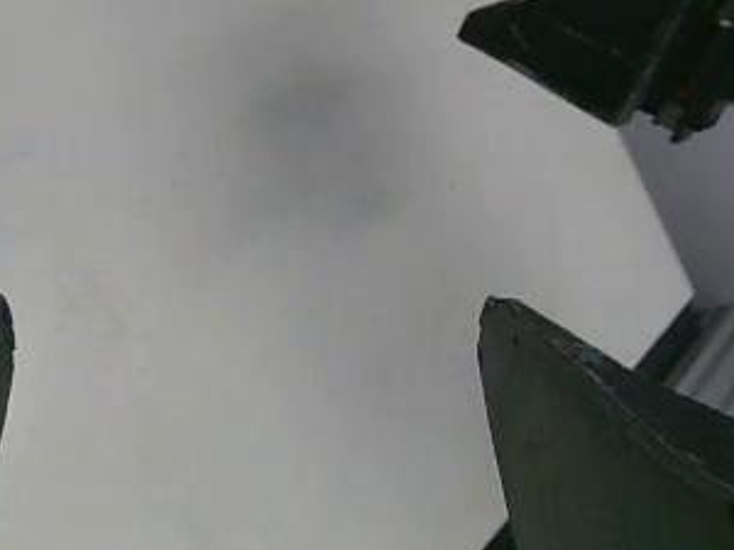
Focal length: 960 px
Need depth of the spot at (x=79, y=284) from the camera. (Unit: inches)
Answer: About 16.2 inches.
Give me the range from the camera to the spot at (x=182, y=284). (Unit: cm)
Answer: About 45.1 centimetres.
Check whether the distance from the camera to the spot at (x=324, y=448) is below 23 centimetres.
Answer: No.
